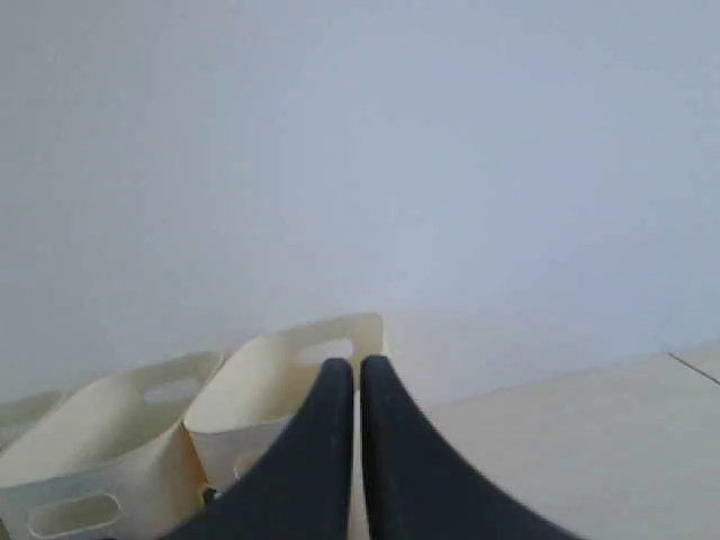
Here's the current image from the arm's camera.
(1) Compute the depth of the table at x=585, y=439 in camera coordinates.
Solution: Maybe 56.8 centimeters.
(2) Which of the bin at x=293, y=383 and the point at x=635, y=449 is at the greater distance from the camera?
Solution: It's the bin at x=293, y=383.
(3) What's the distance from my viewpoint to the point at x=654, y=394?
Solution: The camera is 61.9 centimeters from the point at x=654, y=394.
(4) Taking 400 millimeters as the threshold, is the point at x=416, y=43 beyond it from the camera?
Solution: Yes.
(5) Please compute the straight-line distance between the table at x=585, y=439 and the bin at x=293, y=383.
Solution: Close to 33.6 centimeters.
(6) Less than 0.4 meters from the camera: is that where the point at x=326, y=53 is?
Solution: No.
